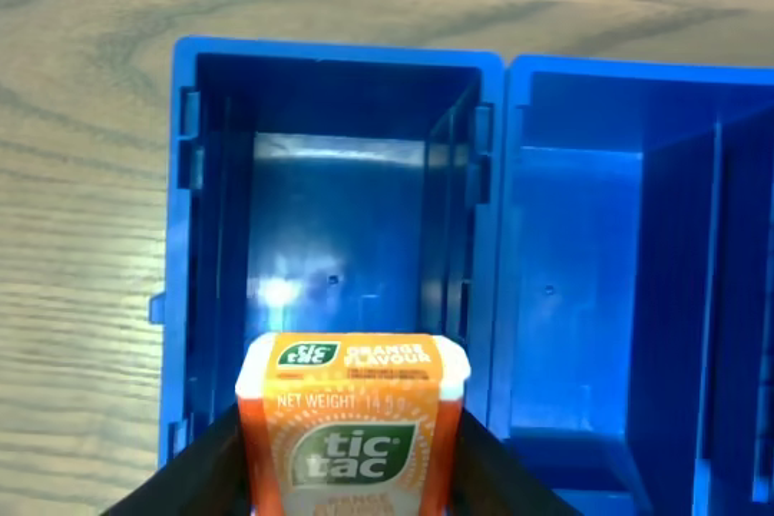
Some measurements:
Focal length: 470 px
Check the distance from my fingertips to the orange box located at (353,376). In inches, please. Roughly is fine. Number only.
1
